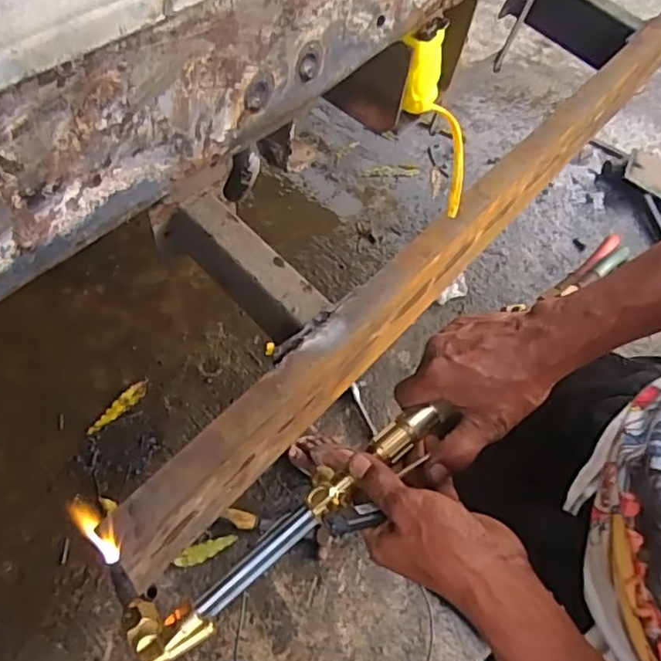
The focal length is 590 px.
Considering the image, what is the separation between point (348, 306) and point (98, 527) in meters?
0.328

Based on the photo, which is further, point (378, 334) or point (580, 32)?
point (580, 32)

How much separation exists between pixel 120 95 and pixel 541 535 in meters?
0.419

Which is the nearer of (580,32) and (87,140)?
(87,140)

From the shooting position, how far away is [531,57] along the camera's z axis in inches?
83.39

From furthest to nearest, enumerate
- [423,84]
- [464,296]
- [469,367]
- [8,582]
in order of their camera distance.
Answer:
[464,296], [8,582], [469,367], [423,84]

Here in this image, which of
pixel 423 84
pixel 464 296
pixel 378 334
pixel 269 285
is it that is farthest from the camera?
pixel 464 296

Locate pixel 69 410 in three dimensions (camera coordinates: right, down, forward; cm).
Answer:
(-56.2, 17.0, 124.9)

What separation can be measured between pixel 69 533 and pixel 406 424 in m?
0.909

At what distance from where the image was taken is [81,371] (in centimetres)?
129.0

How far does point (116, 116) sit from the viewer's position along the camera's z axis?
214mm

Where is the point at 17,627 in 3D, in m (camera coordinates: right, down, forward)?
(-0.548, 0.515, 1.039)

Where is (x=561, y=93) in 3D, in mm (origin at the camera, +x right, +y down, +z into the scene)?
(798, -826, 2050)

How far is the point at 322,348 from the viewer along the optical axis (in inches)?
24.70

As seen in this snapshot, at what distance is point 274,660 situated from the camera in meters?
1.104

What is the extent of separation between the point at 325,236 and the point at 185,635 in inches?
50.55

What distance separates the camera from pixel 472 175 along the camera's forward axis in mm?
1834

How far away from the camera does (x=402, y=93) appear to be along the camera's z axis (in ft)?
1.381

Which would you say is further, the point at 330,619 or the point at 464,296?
the point at 464,296

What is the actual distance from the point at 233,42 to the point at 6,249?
125 mm

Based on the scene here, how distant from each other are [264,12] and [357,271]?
4.354 feet

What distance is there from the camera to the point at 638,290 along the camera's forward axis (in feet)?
1.403

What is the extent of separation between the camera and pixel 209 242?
2.269ft
